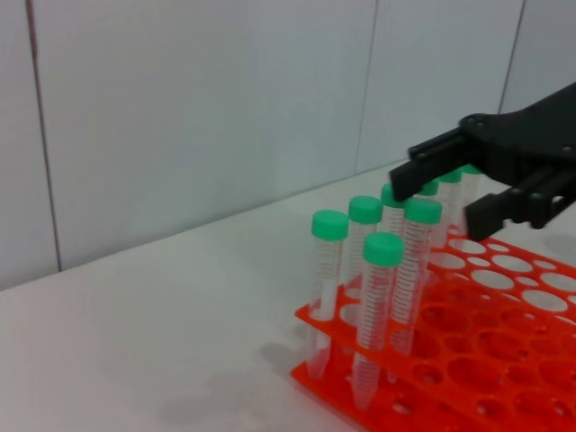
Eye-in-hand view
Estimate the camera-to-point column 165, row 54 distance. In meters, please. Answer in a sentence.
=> The depth of point column 165, row 54 is 0.464 m.
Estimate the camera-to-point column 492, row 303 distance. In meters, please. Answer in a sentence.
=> The camera is separated from point column 492, row 303 by 0.368 m.
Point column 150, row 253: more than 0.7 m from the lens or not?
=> no
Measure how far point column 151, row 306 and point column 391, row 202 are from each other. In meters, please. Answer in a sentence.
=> Point column 151, row 306 and point column 391, row 202 sit about 0.200 m from each other.
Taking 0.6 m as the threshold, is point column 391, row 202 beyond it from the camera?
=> no
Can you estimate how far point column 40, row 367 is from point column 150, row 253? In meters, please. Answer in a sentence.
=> Point column 150, row 253 and point column 40, row 367 sit about 0.161 m from each other.
